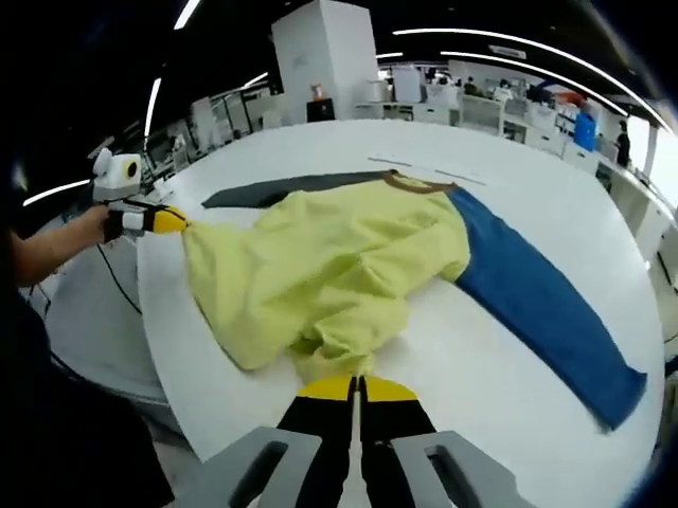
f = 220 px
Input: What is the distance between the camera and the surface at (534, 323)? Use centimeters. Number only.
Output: 15.9
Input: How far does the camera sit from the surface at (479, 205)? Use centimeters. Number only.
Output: 29.4
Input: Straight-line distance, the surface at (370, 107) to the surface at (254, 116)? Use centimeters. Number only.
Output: 362.2
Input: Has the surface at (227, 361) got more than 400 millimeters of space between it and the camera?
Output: no
